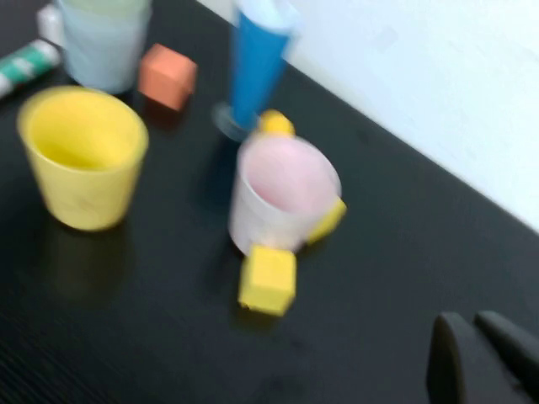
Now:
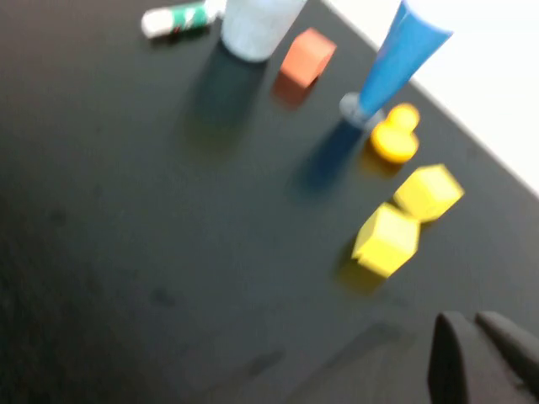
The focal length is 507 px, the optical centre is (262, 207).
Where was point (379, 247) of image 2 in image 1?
[260, 293]
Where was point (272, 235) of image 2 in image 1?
[146, 309]
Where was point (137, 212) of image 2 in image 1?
out of view
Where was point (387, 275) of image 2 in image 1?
[281, 313]
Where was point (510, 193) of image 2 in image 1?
[405, 173]
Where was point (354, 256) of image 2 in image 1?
[240, 304]
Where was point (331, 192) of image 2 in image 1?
[210, 236]
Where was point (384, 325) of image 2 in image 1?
[276, 372]
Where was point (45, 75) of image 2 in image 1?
out of view
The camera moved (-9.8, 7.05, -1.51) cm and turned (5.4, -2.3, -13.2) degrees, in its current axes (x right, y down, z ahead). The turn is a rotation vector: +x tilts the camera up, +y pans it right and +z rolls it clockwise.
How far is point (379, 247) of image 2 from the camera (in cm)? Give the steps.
In image 1: (260, 293)
Lens distortion: small
Corrected for the turn = (260, 293) rotated by (-5.4, 2.3, 13.2) degrees = (255, 342)
Parallax in x = 255 - 379 = -124 px
Pixels from centre = 255 - 262 = -7 px
Depth = (focal length * move right - pixels from centre * move ahead) / parallax = (507 * (-9.8) - (-7) * (-1.51)) / (-124) = (-4968.6 - 10.57) / (-124) = -4979.17 / (-124) = 40.2 cm
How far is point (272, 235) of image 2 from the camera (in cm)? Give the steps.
In image 1: (146, 309)
Lens distortion: small
Corrected for the turn = (146, 309) rotated by (-5.4, 2.3, 13.2) degrees = (139, 331)
Parallax in x = 139 - 272 = -133 px
Pixels from centre = 139 - 262 = -123 px
Depth = (focal length * move right - pixels from centre * move ahead) / parallax = (507 * (-9.8) - (-123) * (-1.51)) / (-133) = (-4968.6 - 185.73) / (-133) = -5154.33 / (-133) = 38.8 cm
